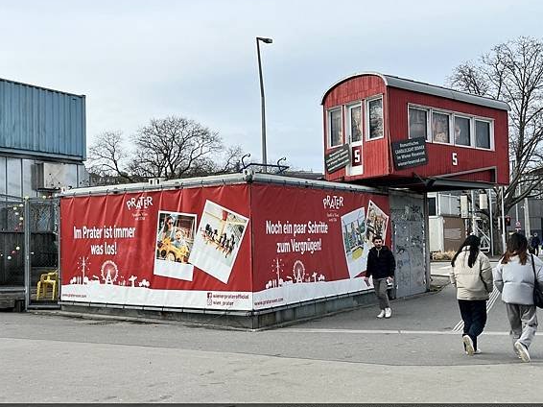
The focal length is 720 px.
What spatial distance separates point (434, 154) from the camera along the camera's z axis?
19.8m

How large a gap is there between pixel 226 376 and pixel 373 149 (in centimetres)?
1096

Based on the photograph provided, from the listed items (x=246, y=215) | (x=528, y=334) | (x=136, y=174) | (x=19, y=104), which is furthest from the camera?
(x=136, y=174)

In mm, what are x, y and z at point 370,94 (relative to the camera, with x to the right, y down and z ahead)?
(2601, -2853, 18898)

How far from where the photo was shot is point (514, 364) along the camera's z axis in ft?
31.1

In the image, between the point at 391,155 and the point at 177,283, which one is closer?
the point at 177,283

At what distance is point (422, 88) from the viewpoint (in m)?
19.5

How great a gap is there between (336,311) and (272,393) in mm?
8648

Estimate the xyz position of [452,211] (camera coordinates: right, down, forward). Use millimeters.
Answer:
(15613, 704, 62248)

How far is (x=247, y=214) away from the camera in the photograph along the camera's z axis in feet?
45.9

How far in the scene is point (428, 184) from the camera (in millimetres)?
19908

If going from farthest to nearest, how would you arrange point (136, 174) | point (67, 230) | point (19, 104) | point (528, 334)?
point (136, 174) > point (19, 104) > point (67, 230) > point (528, 334)

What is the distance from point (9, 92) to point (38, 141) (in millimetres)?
2400

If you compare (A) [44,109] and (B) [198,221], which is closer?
(B) [198,221]

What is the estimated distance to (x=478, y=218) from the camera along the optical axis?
59559 millimetres

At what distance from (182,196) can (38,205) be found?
7030 millimetres

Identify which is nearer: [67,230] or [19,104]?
[67,230]

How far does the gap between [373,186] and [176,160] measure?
145 ft

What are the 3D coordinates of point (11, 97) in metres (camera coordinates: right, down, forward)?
(-10.77, -4.38, 29.82)

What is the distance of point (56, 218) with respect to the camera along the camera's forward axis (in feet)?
65.8

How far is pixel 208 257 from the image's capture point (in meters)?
14.5

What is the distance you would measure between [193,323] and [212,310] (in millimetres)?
648

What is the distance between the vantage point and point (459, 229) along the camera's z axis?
61619mm
